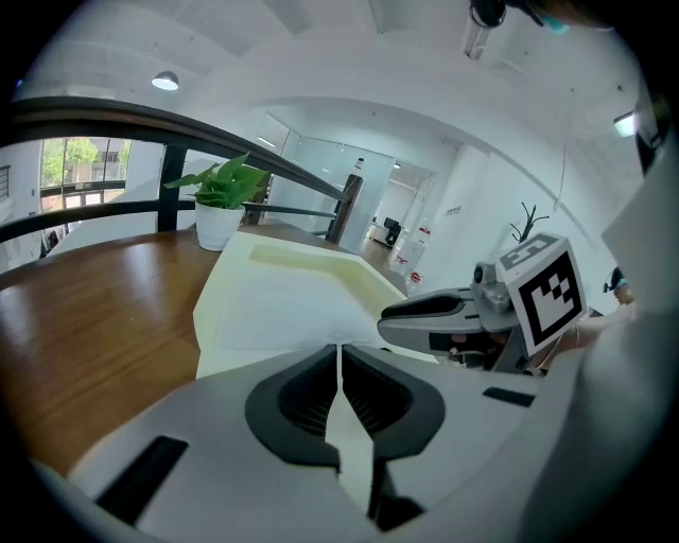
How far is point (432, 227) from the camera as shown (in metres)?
2.61

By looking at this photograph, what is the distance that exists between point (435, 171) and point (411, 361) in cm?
374.1

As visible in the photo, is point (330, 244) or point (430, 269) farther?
point (430, 269)

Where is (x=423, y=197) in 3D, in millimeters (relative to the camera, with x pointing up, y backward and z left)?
(1526, -2976, -1792)

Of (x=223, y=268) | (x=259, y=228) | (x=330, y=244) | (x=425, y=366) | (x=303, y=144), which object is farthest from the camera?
(x=303, y=144)

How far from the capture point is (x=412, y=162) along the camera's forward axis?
2.72m

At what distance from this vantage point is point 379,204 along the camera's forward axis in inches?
128.25

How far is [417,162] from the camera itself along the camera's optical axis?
8.800 feet

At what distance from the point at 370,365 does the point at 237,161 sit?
383mm

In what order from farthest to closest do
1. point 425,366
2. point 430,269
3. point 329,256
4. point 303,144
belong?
point 303,144, point 430,269, point 329,256, point 425,366

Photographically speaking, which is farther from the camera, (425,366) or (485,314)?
(485,314)

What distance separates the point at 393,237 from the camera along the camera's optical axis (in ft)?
13.85

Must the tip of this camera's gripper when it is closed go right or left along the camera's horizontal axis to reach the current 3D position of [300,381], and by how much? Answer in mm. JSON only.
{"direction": "left", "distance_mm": 26}

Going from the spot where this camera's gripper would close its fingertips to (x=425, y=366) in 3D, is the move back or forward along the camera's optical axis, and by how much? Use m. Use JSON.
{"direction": "back", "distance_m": 0.044}

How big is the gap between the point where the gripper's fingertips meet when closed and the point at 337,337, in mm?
118

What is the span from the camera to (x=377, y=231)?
435.3 cm

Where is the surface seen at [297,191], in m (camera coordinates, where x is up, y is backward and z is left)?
(1.976, -3.715, 1.029)

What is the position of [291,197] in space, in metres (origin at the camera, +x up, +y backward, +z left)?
(1.849, -3.797, 1.210)

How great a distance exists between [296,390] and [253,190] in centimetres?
37.5

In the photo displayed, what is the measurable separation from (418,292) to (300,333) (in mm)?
1921

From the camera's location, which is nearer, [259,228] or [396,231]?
[259,228]

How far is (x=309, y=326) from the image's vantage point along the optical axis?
0.22 meters

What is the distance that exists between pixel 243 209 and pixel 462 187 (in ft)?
8.49

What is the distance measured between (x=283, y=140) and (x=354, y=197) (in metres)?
3.33

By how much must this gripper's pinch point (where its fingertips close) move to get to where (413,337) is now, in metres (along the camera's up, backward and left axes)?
(-0.012, -0.029, -0.064)

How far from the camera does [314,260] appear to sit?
35.8 centimetres

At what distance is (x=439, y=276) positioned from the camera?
157.3 centimetres
